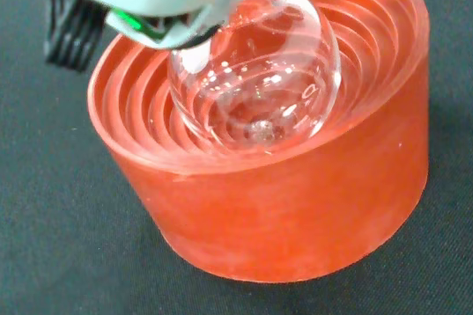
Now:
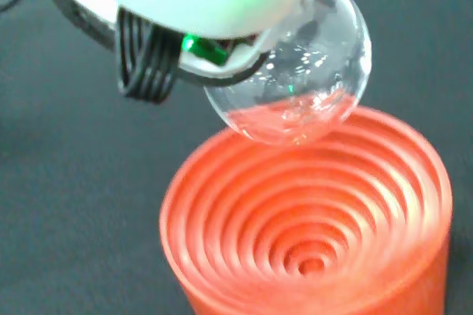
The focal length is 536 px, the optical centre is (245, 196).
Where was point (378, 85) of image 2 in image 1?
out of view
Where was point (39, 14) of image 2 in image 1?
out of view
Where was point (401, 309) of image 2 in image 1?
[366, 150]
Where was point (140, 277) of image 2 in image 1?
[89, 179]
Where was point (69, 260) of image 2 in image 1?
[12, 170]
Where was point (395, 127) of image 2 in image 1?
out of view
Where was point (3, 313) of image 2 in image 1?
out of view
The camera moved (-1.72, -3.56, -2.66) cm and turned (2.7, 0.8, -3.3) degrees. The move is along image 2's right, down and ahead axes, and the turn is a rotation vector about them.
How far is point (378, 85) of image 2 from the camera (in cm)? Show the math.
Match in image 1: out of view, so can't triangulate
Depth by eye ≈ 29.1 cm
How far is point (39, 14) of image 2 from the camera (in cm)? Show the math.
Match in image 1: out of view, so can't triangulate
Depth by eye ≈ 45.5 cm
